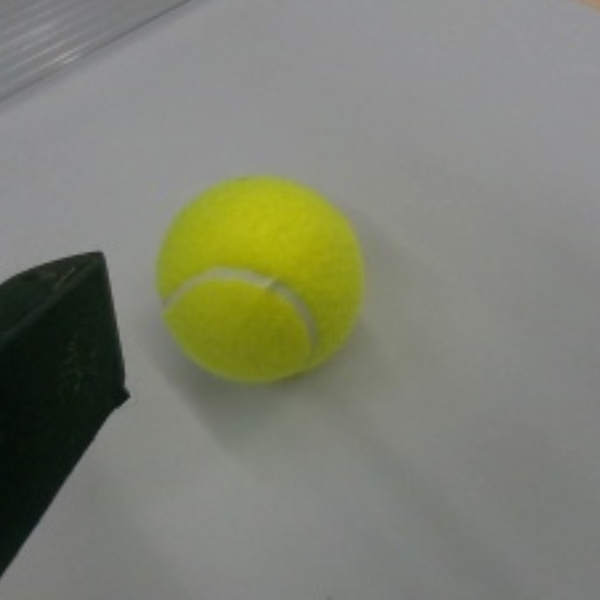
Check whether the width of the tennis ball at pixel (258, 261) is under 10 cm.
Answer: Yes.
